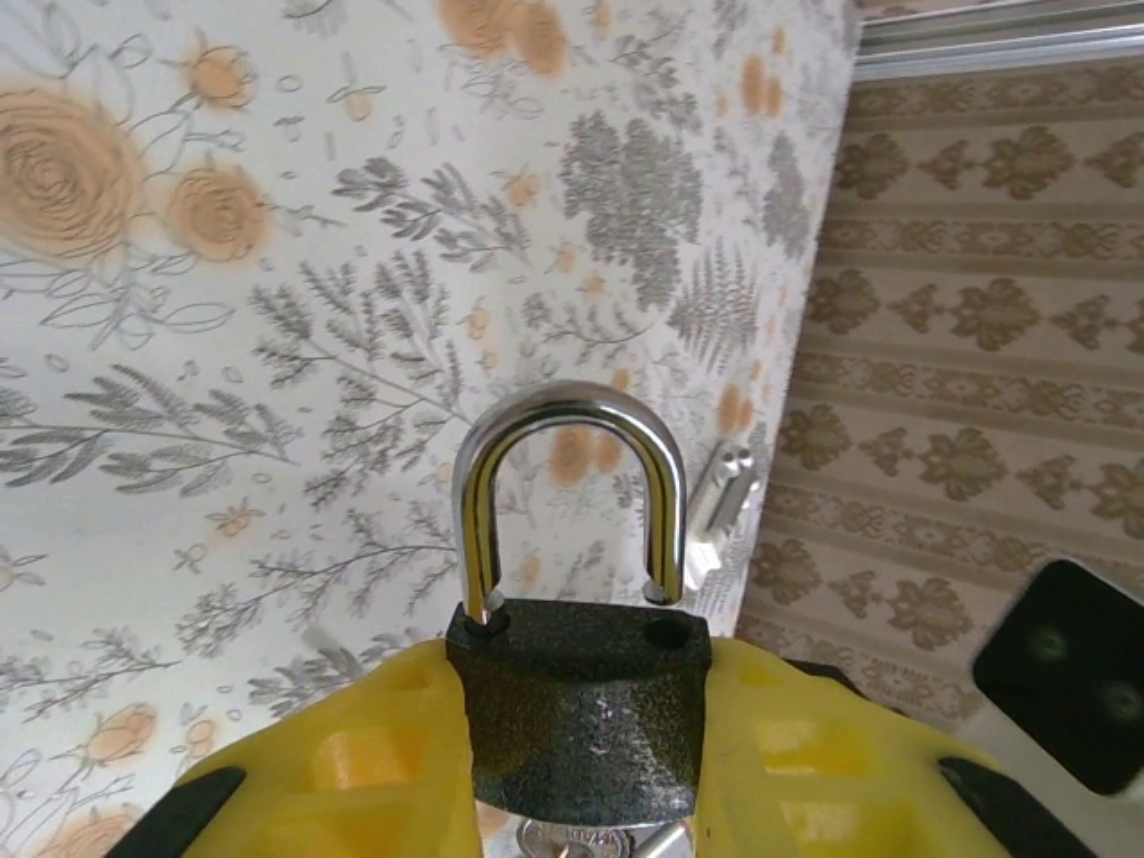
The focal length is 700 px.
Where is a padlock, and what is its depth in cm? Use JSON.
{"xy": [585, 696], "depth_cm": 8.0}
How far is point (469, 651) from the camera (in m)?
0.085
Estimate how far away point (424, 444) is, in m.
0.295
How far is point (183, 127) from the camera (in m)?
0.195
